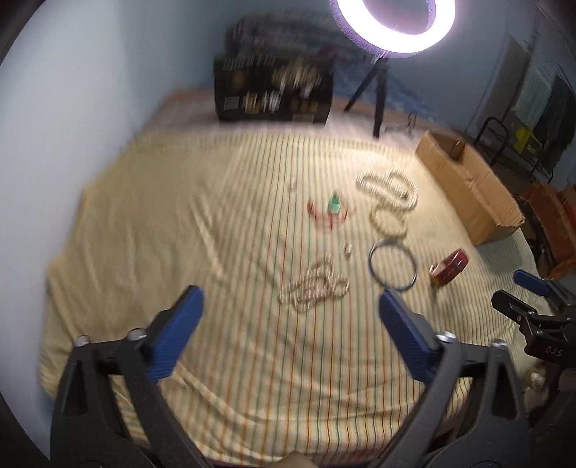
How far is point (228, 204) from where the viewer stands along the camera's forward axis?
0.949ft

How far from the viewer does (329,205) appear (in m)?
0.307

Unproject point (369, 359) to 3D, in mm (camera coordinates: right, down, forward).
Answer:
(83, 136, 189)

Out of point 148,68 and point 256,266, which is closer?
point 256,266

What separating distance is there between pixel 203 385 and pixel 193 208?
0.709 feet

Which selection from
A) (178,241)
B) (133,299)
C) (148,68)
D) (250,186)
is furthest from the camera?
(148,68)

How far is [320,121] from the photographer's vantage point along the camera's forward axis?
0.444m

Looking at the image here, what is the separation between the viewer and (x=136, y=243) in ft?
0.778

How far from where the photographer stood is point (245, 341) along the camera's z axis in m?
0.194

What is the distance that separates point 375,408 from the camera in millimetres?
155

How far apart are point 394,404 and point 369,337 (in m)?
0.086

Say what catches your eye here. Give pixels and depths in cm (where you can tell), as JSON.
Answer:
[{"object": "black printed box", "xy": [274, 90], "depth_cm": 38.1}, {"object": "small beaded string", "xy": [315, 286]}, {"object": "tripod", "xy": [378, 97], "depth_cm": 40.8}, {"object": "green pendant", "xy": [334, 206], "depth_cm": 30.5}, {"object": "red-strap watch", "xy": [450, 268], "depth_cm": 20.9}, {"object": "clothes rack", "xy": [522, 122]}]

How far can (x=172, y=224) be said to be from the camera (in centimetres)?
26.0

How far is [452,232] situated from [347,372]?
0.282 m

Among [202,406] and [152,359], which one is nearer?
[152,359]

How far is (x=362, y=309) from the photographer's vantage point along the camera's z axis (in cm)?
22.2

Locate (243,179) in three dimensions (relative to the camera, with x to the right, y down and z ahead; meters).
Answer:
(-0.067, -0.070, 0.320)

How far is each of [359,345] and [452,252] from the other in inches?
8.41
